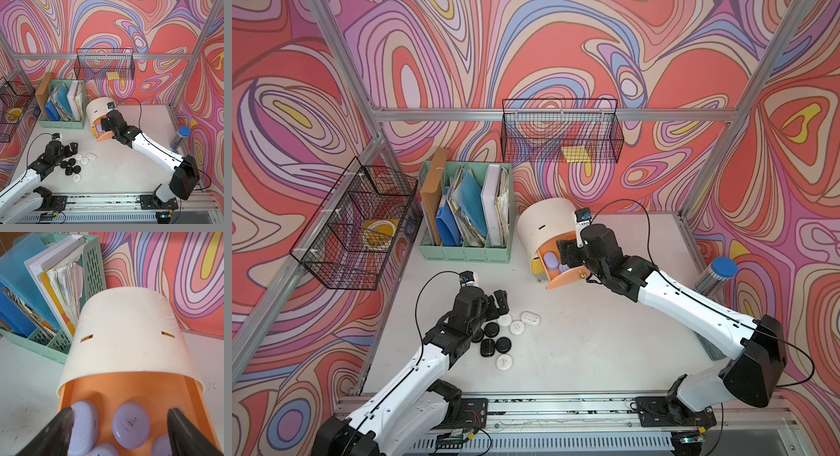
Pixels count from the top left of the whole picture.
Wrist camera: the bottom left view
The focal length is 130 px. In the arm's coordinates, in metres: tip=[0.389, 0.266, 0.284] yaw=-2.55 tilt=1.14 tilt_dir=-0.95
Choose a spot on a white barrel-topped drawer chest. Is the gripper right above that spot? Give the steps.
White barrel-topped drawer chest: pixel (129, 340)
Spot straight below the gripper: (125, 429)
Gap right in the image: about 0.007 m
Gap up in the image: about 0.083 m
Image right, in the arm's axes = (cos(yaw), sin(yaw)) = (cos(-2.55), sin(-2.55)) = (-0.830, -0.558)
Image up, in the arm's axes = (-sin(yaw), cos(yaw)) = (0.558, -0.830)
Move = gap right * image right + gap up * image up = 0.007 * (-0.830, -0.558) + 0.083 * (0.558, -0.830) = (0.041, -0.073) m
Goal = tip + move = (0.389, 0.266) + (0.041, -0.073) = (0.430, 0.193) m
Length of the move = sqrt(0.041^2 + (-0.073)^2) = 0.084 m
Lined up (within 0.02 m)? 0.084 >= 0.02, so no
